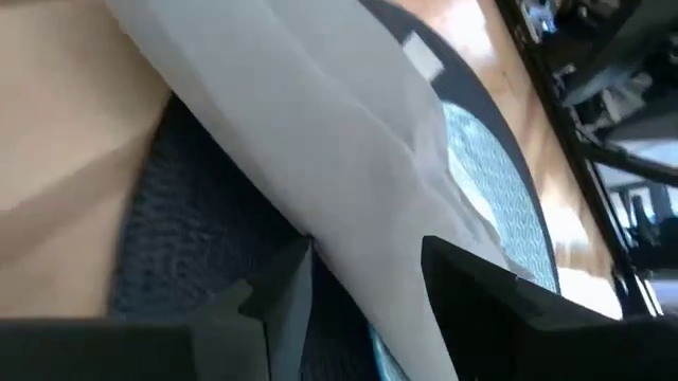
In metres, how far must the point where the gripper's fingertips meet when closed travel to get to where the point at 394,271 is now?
0.034

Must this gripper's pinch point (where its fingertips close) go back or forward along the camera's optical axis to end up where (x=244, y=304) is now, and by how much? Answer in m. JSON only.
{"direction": "back", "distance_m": 0.047}

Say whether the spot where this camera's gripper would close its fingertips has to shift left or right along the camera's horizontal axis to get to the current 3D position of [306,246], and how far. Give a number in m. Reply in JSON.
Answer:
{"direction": "left", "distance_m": 0.020}

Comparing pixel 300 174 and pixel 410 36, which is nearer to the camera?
pixel 300 174

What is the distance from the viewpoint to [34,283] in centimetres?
7.8

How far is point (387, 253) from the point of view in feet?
0.454

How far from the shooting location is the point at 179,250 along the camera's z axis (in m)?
0.100

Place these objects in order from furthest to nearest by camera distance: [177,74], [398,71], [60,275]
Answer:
[398,71] > [177,74] > [60,275]

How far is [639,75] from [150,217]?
0.832 feet

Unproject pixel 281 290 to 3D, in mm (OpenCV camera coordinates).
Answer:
(-12, 19, 69)

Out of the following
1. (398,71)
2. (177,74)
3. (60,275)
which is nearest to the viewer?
(60,275)

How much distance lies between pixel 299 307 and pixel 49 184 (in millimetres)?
69

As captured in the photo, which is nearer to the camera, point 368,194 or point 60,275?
point 60,275

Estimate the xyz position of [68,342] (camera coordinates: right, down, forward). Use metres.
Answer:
(-0.027, 0.015, 0.033)

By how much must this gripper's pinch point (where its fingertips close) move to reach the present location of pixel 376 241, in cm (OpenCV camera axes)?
(0.4, 0.0, 2.8)

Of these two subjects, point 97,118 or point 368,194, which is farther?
point 368,194

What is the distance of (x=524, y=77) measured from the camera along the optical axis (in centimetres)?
42.4

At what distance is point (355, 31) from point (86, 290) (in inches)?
6.01

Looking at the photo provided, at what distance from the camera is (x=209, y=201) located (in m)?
0.110

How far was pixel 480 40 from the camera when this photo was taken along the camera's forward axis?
1.117 ft

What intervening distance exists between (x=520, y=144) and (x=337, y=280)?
0.302 metres

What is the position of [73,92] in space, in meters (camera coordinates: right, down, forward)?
(-0.073, -0.028, 0.093)

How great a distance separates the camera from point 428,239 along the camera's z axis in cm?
10.3

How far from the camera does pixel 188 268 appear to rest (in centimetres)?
10.1

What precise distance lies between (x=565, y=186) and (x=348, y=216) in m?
0.416

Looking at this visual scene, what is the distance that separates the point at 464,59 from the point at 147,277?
0.975ft

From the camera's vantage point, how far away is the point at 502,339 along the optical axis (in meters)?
0.065
